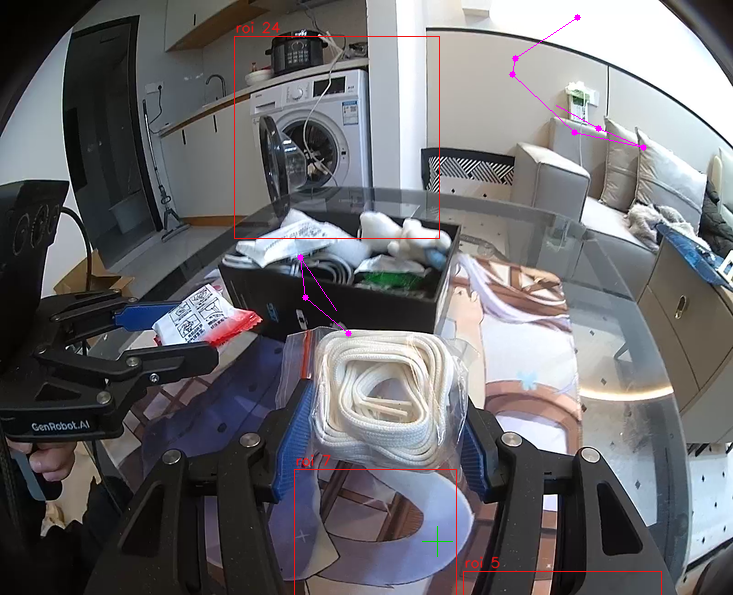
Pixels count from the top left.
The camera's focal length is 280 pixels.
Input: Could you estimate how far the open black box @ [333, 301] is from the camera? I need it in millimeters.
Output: 179 mm
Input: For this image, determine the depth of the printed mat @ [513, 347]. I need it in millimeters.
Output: 220 mm
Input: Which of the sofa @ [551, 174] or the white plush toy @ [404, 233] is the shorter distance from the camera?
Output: the white plush toy
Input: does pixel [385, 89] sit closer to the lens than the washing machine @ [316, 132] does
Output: yes
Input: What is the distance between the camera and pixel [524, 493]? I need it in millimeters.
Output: 52 mm
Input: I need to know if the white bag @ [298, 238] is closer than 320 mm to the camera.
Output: yes
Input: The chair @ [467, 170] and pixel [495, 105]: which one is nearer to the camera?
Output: pixel [495, 105]
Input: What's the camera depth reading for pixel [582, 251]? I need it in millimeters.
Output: 368 mm
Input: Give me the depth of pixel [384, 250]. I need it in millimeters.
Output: 249 mm
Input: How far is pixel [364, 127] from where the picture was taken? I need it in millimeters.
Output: 976 mm
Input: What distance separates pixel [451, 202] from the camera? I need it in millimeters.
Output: 535 mm
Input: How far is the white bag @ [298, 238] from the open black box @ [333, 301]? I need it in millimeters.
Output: 70 mm
